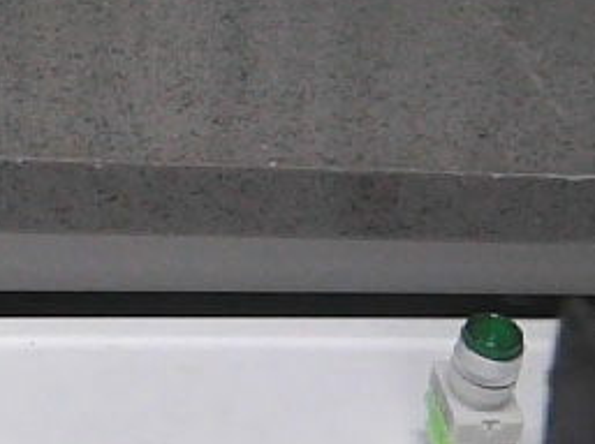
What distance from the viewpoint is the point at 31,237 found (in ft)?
1.70

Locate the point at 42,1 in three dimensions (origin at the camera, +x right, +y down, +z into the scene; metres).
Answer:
(-0.136, -0.118, 0.598)

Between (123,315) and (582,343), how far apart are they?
46.4 cm

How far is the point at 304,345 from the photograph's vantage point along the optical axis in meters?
0.56

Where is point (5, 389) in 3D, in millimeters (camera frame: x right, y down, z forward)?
(-128, 74, 501)

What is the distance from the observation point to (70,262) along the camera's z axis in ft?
1.75

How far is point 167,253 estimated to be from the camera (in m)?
0.54

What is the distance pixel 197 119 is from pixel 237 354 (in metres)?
0.11

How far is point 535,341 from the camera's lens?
1.961 feet

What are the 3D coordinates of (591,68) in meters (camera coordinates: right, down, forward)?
(0.163, -0.086, 0.648)

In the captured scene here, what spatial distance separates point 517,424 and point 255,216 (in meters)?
0.14

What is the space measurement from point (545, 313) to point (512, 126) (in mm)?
101

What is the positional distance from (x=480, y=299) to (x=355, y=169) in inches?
4.52

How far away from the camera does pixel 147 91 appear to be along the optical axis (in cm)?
54.3

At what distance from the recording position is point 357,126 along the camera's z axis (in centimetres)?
55.2

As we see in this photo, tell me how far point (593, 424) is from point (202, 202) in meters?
0.41

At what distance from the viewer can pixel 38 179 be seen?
1.595 ft

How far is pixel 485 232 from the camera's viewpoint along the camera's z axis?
559mm

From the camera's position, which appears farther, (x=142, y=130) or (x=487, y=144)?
(x=487, y=144)
